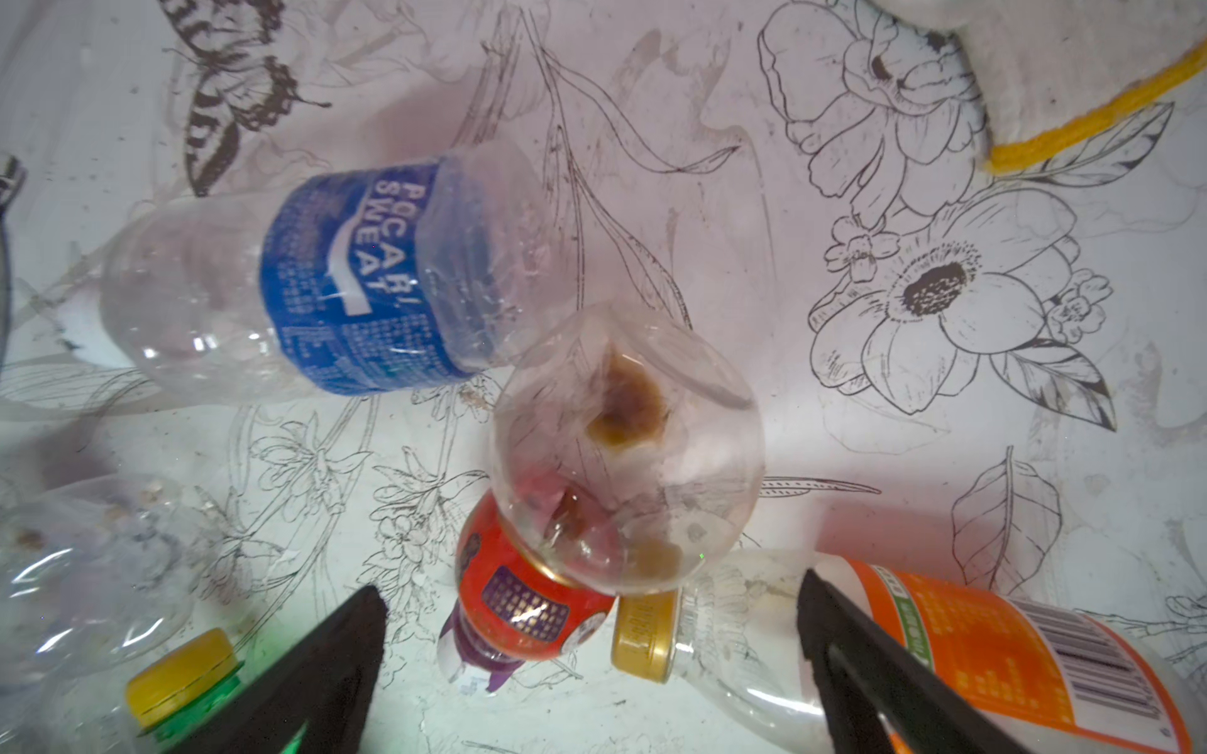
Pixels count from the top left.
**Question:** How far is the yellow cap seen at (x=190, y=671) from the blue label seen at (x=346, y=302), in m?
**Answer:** approx 0.156 m

